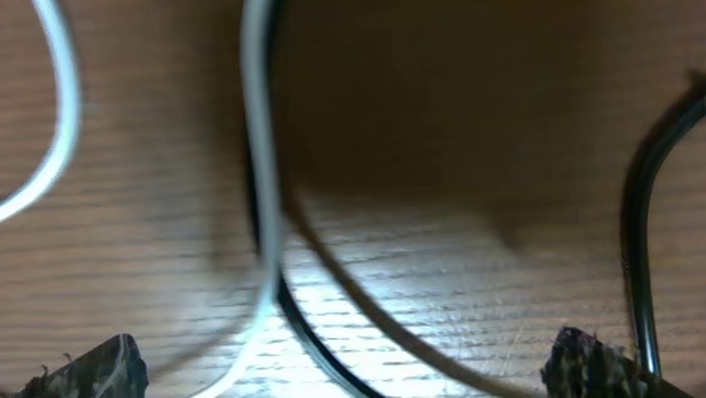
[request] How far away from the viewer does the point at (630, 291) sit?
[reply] The camera sees the point at (630, 291) at a depth of 124 mm.
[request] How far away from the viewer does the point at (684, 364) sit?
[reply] The camera sees the point at (684, 364) at a depth of 127 mm.
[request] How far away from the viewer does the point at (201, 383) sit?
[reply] The camera sees the point at (201, 383) at a depth of 135 mm.
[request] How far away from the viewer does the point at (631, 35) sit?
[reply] The camera sees the point at (631, 35) at a depth of 112 mm.
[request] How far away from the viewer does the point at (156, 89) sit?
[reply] The camera sees the point at (156, 89) at a depth of 120 mm.
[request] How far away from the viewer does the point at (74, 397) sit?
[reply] The camera sees the point at (74, 397) at a depth of 72 mm.
